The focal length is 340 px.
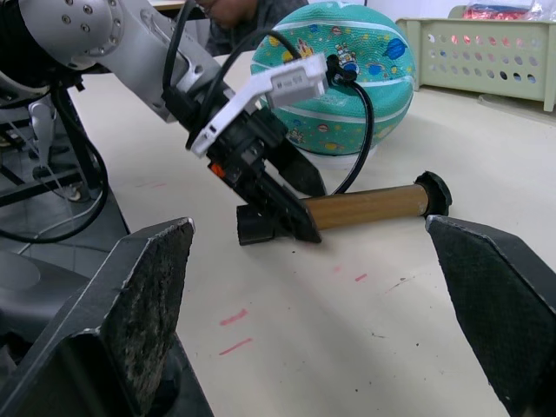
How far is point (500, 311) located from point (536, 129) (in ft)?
1.658

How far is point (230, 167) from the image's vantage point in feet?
0.797

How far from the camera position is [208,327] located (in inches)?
8.56

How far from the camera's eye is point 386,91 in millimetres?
335

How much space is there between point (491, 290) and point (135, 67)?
0.826ft

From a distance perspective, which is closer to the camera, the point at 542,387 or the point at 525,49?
the point at 542,387

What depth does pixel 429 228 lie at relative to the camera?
0.102m

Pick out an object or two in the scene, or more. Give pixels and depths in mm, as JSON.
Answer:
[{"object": "pump", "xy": [369, 206], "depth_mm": 286}]

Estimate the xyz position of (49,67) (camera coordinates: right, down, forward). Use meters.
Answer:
(-0.169, -0.102, 0.249)

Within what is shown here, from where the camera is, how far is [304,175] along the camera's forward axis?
312 millimetres

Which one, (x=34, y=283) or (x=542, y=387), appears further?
(x=34, y=283)

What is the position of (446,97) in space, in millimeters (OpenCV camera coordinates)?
(281, -179, 561)

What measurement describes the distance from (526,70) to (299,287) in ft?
1.610

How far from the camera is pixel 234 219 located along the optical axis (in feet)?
0.988

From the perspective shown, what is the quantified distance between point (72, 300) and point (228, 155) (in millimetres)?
187

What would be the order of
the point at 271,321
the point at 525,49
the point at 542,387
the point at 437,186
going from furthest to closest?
the point at 525,49 > the point at 437,186 > the point at 271,321 > the point at 542,387

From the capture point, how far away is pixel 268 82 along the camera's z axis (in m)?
0.226

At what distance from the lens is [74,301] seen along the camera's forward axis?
0.060 m
